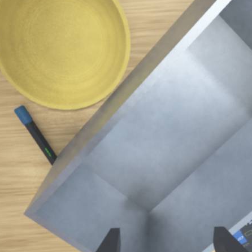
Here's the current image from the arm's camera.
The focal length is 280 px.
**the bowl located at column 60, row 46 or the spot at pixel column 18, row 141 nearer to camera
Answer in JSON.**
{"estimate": "bowl located at column 60, row 46"}

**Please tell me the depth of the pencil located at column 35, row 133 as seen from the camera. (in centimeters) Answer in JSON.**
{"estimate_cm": 24.2}

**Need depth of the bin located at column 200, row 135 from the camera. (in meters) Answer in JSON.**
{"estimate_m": 0.242}

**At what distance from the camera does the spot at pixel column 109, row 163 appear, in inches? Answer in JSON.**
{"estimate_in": 10.0}

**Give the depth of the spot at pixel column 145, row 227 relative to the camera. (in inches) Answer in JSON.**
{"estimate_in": 9.8}

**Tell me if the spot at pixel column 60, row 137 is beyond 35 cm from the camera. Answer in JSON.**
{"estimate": false}

